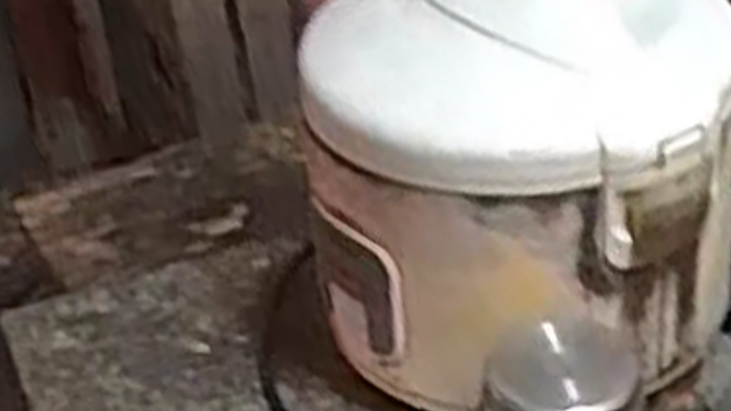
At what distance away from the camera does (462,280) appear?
34.23 inches

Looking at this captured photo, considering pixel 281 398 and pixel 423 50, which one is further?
pixel 281 398

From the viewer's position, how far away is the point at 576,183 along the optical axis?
0.810m

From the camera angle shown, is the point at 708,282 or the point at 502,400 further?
the point at 708,282

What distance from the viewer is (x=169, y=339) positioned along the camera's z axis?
106.9cm

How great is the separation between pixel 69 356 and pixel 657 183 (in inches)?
17.20

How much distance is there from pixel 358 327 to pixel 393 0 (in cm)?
20.0

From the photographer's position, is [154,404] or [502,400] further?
[154,404]

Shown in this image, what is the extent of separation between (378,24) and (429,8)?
47 millimetres

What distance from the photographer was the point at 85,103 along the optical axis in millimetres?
2682

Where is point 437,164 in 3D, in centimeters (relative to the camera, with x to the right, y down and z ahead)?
(3.9, -2.2, 81.8)

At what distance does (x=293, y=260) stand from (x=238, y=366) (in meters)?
0.104

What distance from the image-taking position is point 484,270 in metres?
0.859

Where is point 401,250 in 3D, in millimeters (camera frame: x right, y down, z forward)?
(21, 26, 872)

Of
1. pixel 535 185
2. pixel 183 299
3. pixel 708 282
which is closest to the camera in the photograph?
pixel 535 185

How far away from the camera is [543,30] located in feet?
2.837

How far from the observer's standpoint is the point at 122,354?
106.9 centimetres

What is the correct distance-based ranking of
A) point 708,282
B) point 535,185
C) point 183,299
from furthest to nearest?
1. point 183,299
2. point 708,282
3. point 535,185

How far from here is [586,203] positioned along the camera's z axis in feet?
2.696

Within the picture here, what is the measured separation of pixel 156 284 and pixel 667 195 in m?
0.434

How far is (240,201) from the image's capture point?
1.362m

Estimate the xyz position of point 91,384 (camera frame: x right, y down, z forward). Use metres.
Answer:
(-0.182, 0.120, 1.018)

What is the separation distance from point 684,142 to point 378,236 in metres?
0.185
